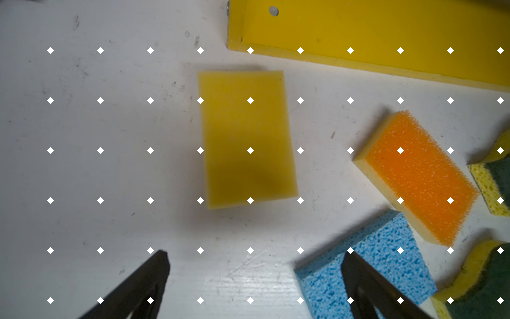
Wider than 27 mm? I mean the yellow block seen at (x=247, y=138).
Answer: Yes.
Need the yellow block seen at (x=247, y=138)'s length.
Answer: 96 mm.
